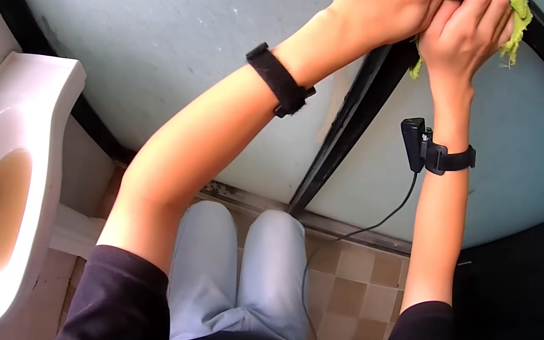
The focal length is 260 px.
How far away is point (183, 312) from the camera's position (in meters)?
0.469

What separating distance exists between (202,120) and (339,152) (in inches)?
11.46

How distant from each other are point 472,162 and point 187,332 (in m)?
0.588

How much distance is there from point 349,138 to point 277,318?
0.425 metres

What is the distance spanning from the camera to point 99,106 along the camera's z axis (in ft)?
2.102

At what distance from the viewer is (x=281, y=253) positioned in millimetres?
598

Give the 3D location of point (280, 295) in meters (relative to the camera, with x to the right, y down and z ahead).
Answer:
(0.024, 0.294, 0.550)

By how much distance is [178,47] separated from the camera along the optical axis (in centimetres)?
37.2

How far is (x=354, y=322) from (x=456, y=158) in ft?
2.938

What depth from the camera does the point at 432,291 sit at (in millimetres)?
243

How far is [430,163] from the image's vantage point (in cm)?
25.7

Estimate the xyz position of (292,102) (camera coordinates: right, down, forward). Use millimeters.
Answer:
(18, -59, 217)

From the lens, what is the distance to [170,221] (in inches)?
8.83

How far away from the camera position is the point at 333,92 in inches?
15.02

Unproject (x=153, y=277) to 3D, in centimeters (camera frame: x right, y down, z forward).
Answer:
(-10.3, 9.4, 19.2)

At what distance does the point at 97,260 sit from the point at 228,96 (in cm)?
18.8

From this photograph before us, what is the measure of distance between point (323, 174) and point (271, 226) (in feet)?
0.672

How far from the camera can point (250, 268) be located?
610mm
